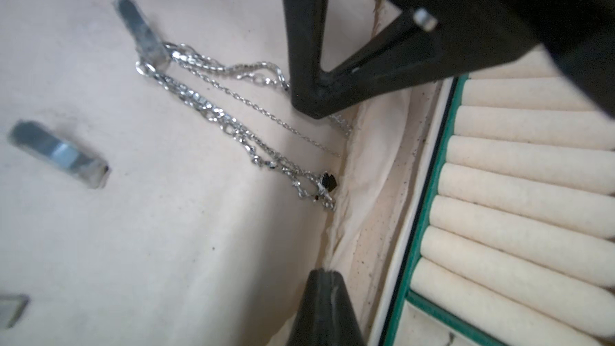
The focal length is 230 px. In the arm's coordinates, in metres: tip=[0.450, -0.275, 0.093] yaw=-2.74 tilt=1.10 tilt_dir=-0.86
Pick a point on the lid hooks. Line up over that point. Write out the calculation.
Lid hooks: at (59, 153)
Where the gripper would land: (352, 287)
Error right in the image ≈ -0.049 m
Error up in the image ≈ 0.032 m
Image right, in the arm's axes = (cos(yaw), sin(yaw)) = (cos(-2.74), sin(-2.74)) = (-0.920, -0.391)
Image up, in the arm's axes = (-sin(yaw), cos(yaw)) = (0.391, -0.920)
Move = error right × image right + error up × image up = -0.049 × (-0.920, -0.391) + 0.032 × (0.391, -0.920) = (0.058, -0.010) m
Goal = tip + move = (0.450, -0.275) + (0.058, -0.010) = (0.508, -0.285) m
Length of the move = √(0.058² + (-0.010)²) = 0.059 m
Lined up before the move (within 0.02 m)? 0.059 ≥ 0.02, so no
